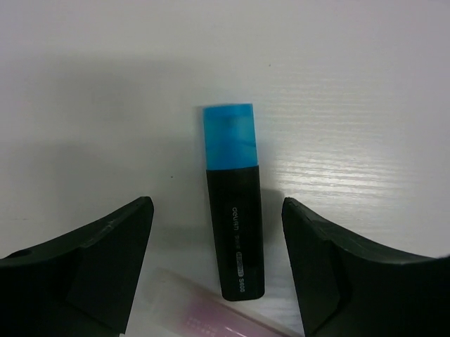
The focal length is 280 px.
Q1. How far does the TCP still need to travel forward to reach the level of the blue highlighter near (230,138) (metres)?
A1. 0.019 metres

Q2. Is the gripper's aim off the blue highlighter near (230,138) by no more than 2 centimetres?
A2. nope

